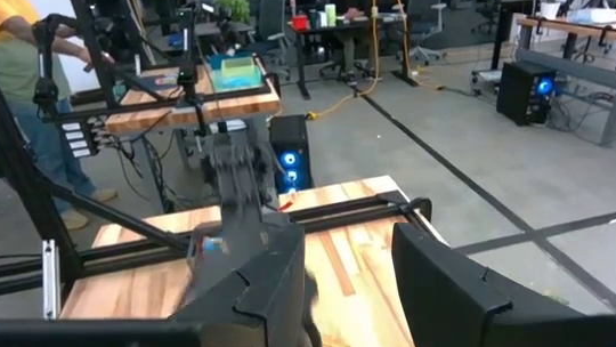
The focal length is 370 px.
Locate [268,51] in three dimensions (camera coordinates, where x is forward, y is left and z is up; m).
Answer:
(4.378, 0.455, 1.420)

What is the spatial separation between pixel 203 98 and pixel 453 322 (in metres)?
1.83

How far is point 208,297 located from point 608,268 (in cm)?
230.5

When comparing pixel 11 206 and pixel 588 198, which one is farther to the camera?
pixel 11 206

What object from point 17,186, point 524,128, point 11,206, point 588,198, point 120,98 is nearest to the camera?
point 17,186

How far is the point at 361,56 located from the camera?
502.3 cm

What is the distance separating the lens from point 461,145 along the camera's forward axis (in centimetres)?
307.0

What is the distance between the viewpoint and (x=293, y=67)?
505.4cm

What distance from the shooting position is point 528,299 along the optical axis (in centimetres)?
6.1

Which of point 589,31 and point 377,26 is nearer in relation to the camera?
point 589,31

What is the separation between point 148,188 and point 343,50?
355.7cm

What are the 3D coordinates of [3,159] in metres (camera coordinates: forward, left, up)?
(0.627, 0.503, 0.023)

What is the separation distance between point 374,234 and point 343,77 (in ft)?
14.38

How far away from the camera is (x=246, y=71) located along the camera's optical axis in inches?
82.74

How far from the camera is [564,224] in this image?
207.8cm

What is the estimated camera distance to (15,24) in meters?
1.69

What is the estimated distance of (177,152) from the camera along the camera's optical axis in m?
3.10

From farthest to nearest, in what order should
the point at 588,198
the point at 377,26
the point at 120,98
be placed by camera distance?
the point at 377,26, the point at 588,198, the point at 120,98

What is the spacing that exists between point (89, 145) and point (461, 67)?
190.10 inches

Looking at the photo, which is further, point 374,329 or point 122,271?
point 122,271

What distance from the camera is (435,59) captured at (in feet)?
17.75

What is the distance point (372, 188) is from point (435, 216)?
1.43m

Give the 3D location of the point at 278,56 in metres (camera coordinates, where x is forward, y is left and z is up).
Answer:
(4.622, 0.354, 1.444)
